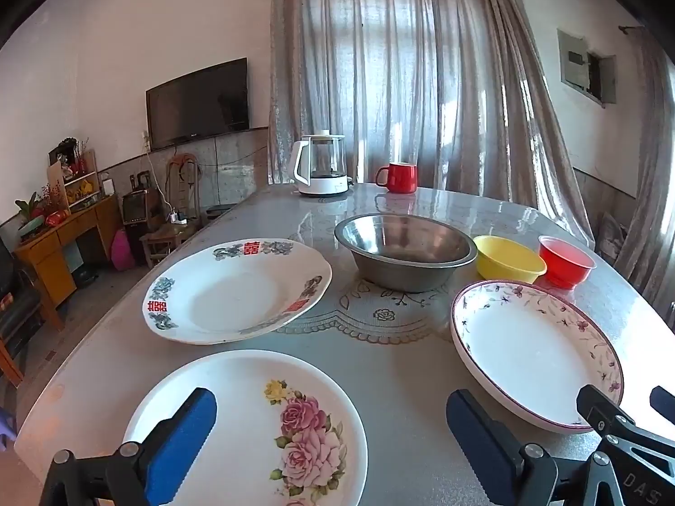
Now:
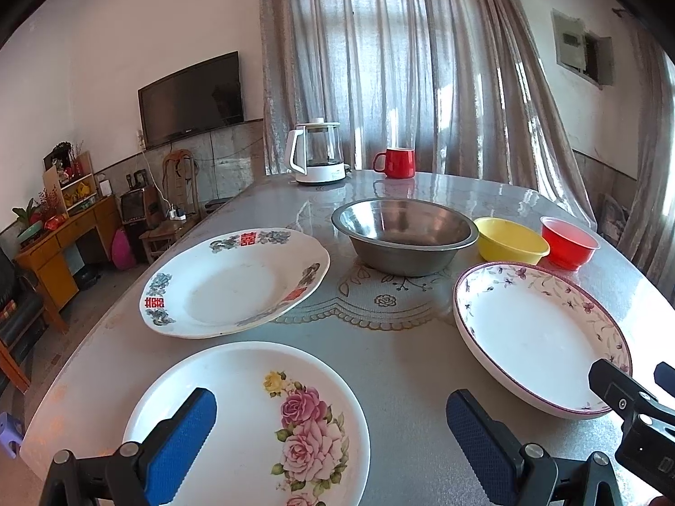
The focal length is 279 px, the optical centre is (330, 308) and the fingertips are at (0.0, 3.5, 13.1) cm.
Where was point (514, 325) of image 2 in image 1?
[509, 341]
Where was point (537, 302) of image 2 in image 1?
[532, 320]
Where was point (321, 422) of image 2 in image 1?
[319, 431]
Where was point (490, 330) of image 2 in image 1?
[485, 346]
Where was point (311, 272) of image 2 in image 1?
[313, 284]
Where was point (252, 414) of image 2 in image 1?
[252, 421]
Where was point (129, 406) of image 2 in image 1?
[129, 408]
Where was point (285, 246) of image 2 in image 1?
[288, 257]
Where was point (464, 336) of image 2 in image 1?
[460, 352]
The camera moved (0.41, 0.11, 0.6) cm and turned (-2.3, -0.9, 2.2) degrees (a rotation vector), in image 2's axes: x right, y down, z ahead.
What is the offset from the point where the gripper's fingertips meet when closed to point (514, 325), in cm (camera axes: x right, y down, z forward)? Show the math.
In image 1: (509, 341)
Lens distortion: too large to triangulate
Depth ≈ 21.2 cm
Right of the camera ≈ 16.6 cm
Down from the camera ≈ 1.5 cm
Offset = (right, down, depth) - fingertips = (16.6, 1.5, 21.2) - (0.0, 3.5, 13.1) = (16.6, -2.0, 8.1) cm
Between the fingers? no
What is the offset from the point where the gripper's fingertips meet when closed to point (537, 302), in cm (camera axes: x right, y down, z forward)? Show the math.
In image 1: (532, 320)
Lens distortion: too large to triangulate
Depth ≈ 23.5 cm
Right of the camera ≈ 21.9 cm
Down from the camera ≈ -0.6 cm
Offset = (right, down, depth) - fingertips = (21.9, -0.6, 23.5) - (0.0, 3.5, 13.1) = (21.9, -4.1, 10.4) cm
Between the fingers? no
